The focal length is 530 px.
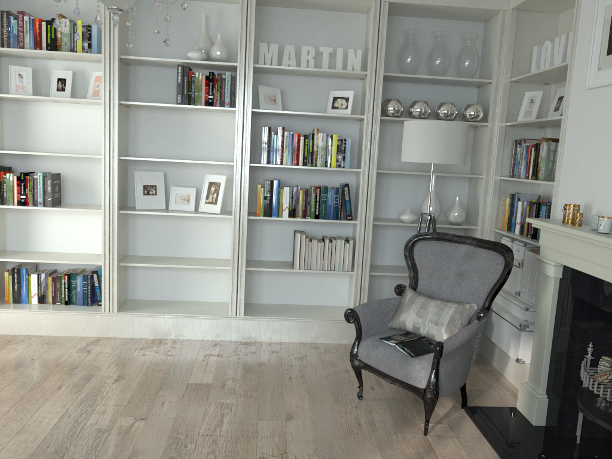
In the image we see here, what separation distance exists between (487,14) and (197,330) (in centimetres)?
333

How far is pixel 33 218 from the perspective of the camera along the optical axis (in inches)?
170

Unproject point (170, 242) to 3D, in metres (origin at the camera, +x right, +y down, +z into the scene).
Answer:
(-1.13, 0.11, 4.42)

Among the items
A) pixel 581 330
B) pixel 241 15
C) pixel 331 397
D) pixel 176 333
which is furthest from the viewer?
pixel 176 333

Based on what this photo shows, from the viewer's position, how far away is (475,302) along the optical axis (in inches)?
123

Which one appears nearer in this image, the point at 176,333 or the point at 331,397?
the point at 331,397

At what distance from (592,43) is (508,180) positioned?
1.40 meters

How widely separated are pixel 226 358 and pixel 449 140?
7.06 ft

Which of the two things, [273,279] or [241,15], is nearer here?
[241,15]

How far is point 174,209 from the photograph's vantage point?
13.9 ft

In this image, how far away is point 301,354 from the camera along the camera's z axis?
157 inches

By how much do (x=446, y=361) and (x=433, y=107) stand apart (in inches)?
92.6

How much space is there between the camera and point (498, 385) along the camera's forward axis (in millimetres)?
3604

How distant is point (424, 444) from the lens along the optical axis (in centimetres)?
279

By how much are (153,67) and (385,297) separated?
8.87ft

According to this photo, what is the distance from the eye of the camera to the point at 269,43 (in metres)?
4.25

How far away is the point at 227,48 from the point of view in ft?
13.9

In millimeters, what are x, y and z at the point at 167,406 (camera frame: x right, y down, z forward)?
(-798, 1022, 3056)

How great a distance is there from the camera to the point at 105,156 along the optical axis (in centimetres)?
393

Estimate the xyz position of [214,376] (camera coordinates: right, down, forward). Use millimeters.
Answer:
(-607, 970, 3504)

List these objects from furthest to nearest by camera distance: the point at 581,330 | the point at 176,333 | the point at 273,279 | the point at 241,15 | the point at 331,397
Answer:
the point at 273,279
the point at 176,333
the point at 241,15
the point at 331,397
the point at 581,330

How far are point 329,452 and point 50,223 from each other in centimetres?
300

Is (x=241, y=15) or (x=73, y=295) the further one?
(x=73, y=295)
